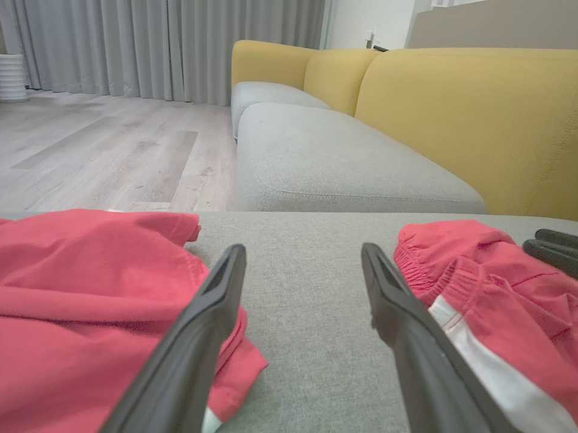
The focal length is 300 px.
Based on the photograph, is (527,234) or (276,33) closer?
(527,234)

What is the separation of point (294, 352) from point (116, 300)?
11.0 cm

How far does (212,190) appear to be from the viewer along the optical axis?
1305mm

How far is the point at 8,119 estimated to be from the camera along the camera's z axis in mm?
1930

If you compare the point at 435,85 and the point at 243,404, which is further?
the point at 435,85

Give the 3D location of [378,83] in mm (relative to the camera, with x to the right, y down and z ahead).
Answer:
(409, -607, 1346)

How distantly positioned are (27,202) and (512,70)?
1555mm

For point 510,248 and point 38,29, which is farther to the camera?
point 38,29

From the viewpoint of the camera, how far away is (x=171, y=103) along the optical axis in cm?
308.6

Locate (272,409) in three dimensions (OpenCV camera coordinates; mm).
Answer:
(-9, 106, 155)

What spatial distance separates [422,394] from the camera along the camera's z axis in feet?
0.19

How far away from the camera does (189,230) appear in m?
0.25

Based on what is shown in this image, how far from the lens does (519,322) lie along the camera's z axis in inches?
6.25

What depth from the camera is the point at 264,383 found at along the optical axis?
0.17m

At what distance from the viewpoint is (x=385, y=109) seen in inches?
50.08

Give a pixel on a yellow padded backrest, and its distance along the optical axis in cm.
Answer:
(507, 120), 69.3 cm

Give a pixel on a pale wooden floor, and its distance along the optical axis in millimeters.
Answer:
(67, 150), 1558 millimeters

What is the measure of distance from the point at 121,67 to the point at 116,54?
12.2 centimetres

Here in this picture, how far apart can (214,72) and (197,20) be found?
47.9 centimetres
